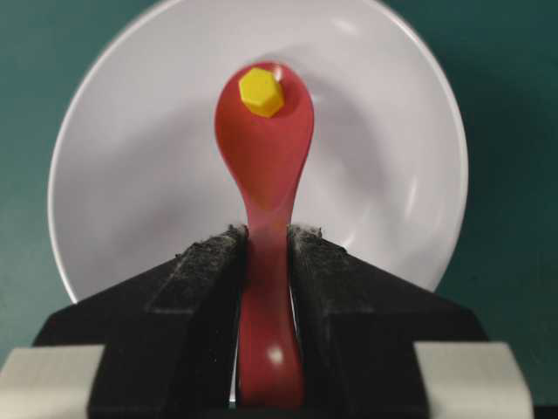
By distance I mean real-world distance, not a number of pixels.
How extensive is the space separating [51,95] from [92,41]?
36mm

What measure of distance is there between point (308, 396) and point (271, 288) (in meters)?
0.028

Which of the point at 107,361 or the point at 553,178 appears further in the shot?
the point at 553,178

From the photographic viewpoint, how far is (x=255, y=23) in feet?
0.724

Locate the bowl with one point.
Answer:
(411, 140)

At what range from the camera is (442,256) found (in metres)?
0.175

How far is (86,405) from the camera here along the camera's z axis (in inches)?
2.96

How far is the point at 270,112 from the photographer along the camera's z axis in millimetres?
187

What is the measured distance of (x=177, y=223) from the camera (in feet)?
0.787

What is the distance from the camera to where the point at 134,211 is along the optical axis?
23.2 centimetres

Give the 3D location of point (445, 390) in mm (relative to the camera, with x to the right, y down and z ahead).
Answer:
(22, 23, 74)

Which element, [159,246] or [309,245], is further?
[159,246]

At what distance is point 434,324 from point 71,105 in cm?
18.9

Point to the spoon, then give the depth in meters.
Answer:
[264,167], 0.172 meters

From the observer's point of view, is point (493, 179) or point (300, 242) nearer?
point (300, 242)

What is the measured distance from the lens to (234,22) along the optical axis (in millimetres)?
221

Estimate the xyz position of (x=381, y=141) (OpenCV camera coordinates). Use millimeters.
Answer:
(41, -29, 220)

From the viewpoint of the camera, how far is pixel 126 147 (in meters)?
0.234

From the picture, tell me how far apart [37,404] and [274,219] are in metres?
0.090

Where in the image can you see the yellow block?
(261, 91)
